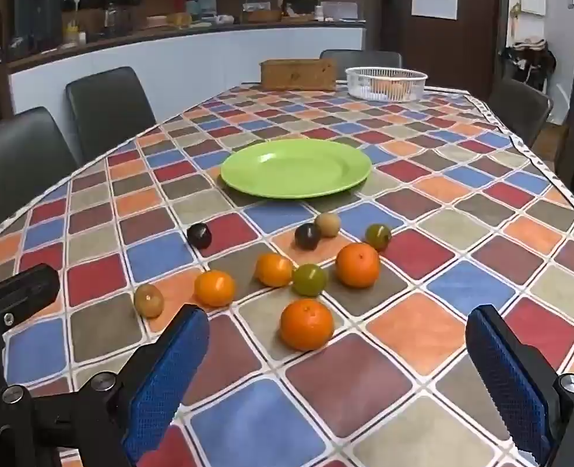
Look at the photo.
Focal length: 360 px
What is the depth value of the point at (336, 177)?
It's roughly 0.51 metres from the lens.
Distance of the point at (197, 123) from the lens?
Approximately 0.84 metres.
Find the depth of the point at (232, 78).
Roughly 2.21 metres.
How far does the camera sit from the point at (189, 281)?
Roughly 0.34 metres from the viewpoint.
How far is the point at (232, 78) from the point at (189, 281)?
About 2.17 metres apart.
